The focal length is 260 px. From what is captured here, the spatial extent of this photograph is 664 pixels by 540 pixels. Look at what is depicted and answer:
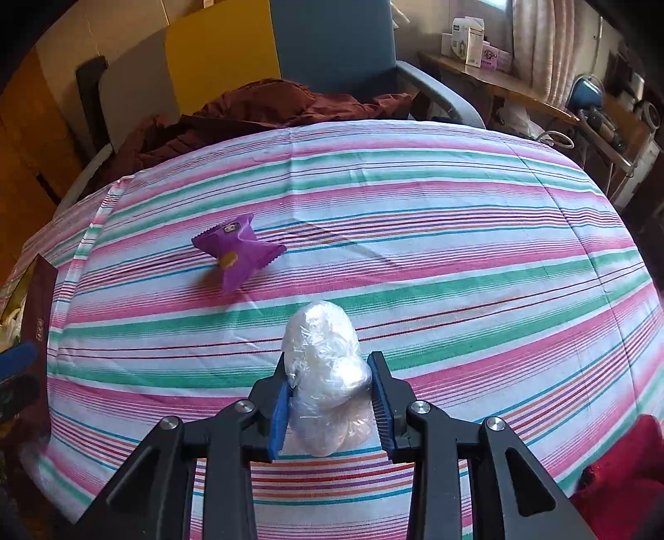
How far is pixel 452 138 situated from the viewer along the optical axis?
0.920 feet

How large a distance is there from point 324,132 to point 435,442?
0.350 metres

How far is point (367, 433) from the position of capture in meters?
0.104

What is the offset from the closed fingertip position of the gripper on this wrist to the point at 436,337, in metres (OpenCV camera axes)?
(0.069, -0.006, 0.028)

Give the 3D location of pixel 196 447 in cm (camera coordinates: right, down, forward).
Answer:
(-4.3, 5.0, 6.2)

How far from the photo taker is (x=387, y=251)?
0.639 ft

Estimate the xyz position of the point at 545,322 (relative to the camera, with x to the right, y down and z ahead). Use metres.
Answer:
(0.173, 0.026, 0.151)

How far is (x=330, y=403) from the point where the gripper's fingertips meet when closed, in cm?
3.8

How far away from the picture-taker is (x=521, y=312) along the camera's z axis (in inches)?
6.23

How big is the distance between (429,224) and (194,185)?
27.0 cm

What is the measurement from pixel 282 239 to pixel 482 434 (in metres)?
0.193

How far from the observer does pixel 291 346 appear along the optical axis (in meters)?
0.102

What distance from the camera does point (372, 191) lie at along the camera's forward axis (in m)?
0.230

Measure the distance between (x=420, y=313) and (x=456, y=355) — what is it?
3.8 cm

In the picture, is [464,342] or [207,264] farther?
[207,264]

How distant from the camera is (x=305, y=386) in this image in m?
0.094

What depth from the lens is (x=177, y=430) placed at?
0.200 feet

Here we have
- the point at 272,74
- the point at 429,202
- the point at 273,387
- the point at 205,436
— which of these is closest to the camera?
the point at 205,436

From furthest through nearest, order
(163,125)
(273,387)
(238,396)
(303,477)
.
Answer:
(163,125)
(238,396)
(303,477)
(273,387)

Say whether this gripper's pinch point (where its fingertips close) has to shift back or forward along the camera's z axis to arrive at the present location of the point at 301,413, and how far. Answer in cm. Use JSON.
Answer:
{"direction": "back", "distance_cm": 3.6}

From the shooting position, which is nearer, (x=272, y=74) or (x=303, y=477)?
(x=303, y=477)

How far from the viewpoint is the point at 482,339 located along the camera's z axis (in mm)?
153

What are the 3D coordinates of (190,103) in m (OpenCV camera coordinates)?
(-0.477, -0.636, 0.590)

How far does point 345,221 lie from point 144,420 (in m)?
0.233

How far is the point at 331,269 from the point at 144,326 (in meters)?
0.168

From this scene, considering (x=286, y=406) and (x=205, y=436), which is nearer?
(x=205, y=436)

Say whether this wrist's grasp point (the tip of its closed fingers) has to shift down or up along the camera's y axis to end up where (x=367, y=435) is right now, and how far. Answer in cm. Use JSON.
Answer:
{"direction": "down", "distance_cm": 3.1}
